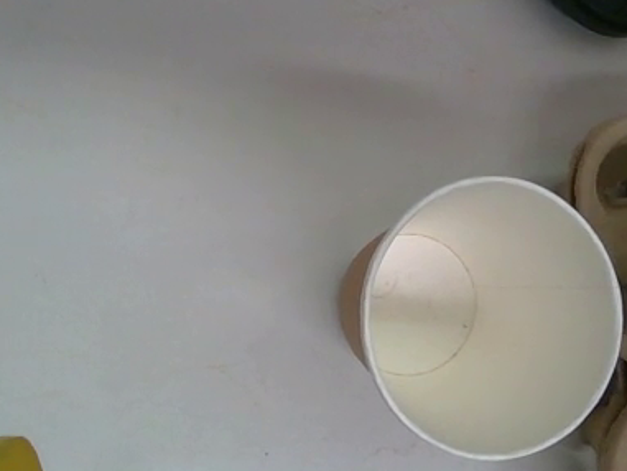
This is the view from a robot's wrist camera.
Q1. Is the lidless brown cup at 494,315 to the left of the tool center point of the end effector? Write 1 for yes and 0 for no.
A1. 0

Q2. Would the fingertips stop short of the lidless brown cup at 494,315 with the gripper advancing 27 centimeters? Write 1 for yes and 0 for no.
A2. 0

